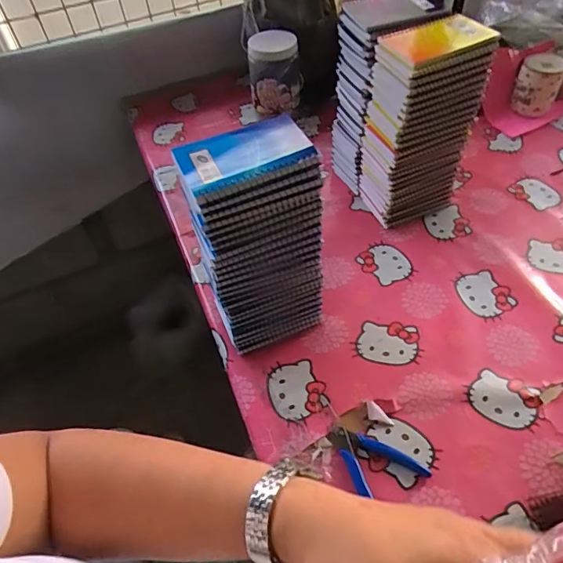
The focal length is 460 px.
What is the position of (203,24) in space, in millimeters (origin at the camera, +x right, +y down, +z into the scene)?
(-172, -565, 1016)

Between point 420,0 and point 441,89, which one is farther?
point 420,0

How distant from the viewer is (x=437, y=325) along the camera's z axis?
0.654 m

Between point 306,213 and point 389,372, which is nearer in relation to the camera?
point 306,213

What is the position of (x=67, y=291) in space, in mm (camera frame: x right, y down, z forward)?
(-607, 28, 1306)

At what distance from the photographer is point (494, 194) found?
81.1 centimetres

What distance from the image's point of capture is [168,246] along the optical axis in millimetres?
1295

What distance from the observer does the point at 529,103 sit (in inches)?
35.98

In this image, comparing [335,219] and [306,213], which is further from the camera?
[335,219]

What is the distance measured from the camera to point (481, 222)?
2.522 feet

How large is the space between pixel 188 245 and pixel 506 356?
51.1 cm

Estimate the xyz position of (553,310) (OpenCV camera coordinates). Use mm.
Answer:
(383, 41, 650)

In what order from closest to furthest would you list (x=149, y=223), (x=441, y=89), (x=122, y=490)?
(x=122, y=490)
(x=441, y=89)
(x=149, y=223)

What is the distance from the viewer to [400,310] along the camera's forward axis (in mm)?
670

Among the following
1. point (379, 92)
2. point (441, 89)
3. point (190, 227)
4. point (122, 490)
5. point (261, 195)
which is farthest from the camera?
point (190, 227)

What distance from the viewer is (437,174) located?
721mm

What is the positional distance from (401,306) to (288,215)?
270mm

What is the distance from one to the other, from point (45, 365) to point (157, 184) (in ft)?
2.569

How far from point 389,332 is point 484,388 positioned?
14.0 centimetres

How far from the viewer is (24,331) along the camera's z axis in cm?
129.5

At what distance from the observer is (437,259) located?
2.378 ft

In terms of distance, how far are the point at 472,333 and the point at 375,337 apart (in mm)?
133

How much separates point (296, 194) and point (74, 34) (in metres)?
0.744
